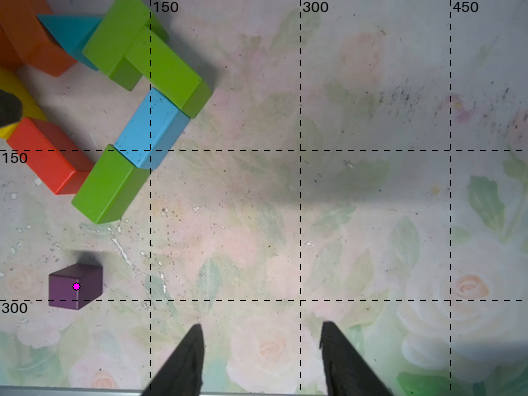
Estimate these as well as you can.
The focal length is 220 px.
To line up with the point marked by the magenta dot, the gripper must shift left.
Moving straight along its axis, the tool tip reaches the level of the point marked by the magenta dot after 8.5 centimetres.
